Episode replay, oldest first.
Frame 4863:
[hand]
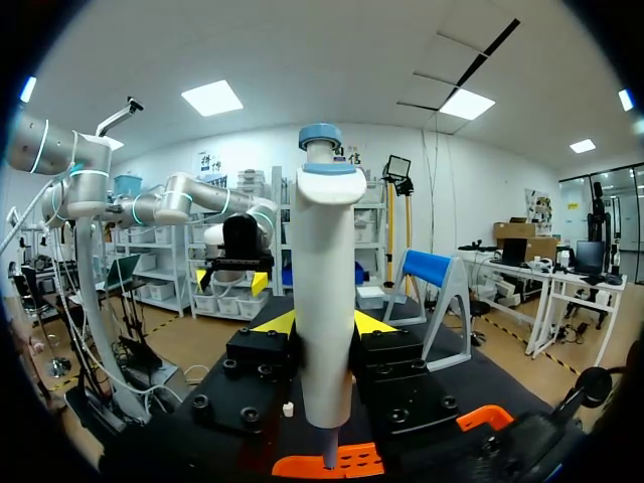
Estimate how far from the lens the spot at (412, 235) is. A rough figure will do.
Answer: That's 2.7 m.
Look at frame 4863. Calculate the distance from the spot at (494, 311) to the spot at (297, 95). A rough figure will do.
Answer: 3.7 m
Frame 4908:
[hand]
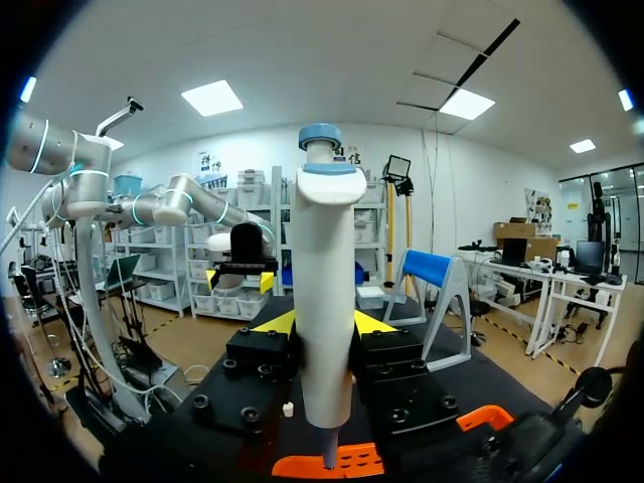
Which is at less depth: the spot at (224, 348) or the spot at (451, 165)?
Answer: Closer: the spot at (224, 348)
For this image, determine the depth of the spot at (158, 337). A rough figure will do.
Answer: Around 1.5 m.
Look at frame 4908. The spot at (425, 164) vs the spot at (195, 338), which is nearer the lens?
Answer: The spot at (195, 338) is in front.
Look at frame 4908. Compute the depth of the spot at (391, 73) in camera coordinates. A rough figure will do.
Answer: Depth: 1.6 m.
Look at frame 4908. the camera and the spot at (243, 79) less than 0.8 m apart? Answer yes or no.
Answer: no
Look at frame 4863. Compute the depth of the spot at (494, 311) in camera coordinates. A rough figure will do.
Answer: I'd say 2.1 m.
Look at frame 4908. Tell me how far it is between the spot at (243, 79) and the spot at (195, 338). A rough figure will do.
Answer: About 2.7 m.
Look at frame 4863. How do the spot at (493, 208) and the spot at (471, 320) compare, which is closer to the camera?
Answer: The spot at (471, 320), I think.
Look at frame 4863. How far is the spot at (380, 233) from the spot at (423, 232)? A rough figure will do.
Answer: Just about 0.7 m.
